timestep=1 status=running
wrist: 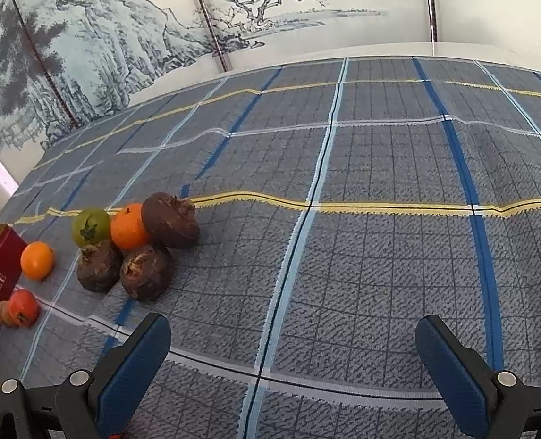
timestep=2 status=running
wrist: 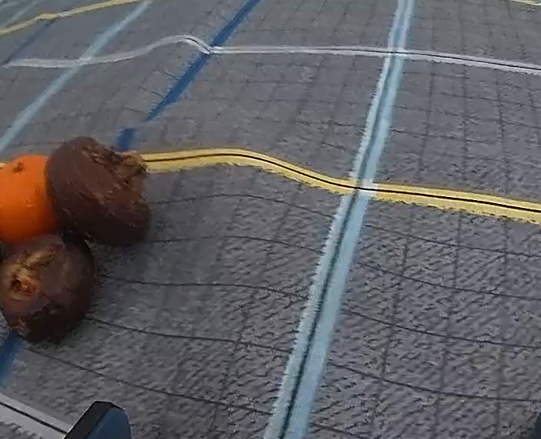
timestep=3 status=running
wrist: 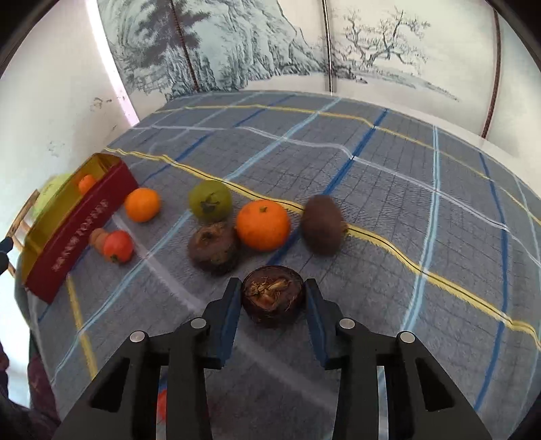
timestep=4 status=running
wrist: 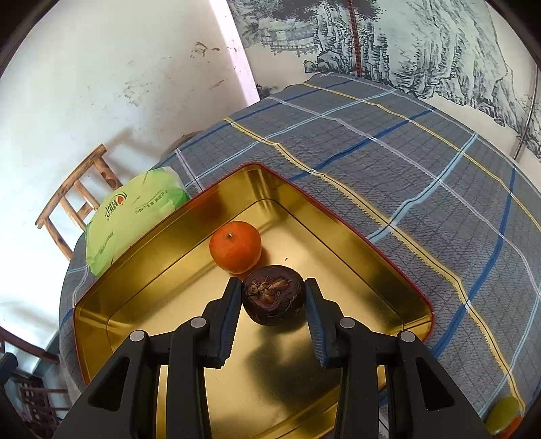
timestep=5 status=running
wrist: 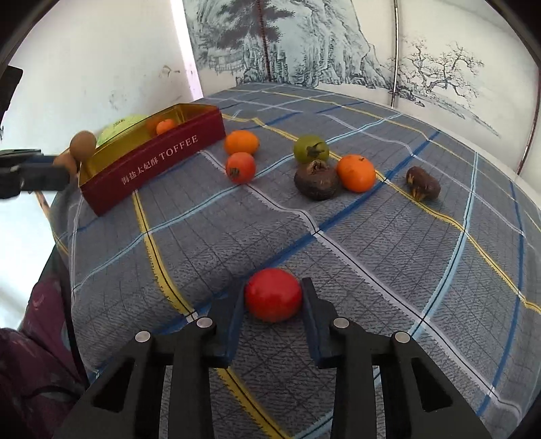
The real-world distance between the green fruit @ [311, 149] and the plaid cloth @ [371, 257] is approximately 12.0 centimetres.
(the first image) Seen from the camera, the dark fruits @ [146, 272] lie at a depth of 15.8 centimetres.
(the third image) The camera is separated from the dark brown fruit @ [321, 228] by 12.5 centimetres.
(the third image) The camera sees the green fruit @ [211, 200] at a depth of 15.9 centimetres.
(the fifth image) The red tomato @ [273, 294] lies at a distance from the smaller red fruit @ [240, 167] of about 13.2 centimetres.
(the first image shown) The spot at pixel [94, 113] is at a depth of 69.3 centimetres.
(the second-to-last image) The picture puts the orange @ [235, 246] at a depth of 14.3 centimetres.
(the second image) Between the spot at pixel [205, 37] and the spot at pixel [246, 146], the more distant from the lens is the spot at pixel [205, 37].
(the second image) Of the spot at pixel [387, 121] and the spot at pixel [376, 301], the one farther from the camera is the spot at pixel [387, 121].
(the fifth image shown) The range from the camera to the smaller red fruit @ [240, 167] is 19.0 centimetres.
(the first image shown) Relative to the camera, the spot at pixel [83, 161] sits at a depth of 42.0 centimetres.
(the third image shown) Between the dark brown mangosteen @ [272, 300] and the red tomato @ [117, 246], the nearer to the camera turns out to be the dark brown mangosteen.
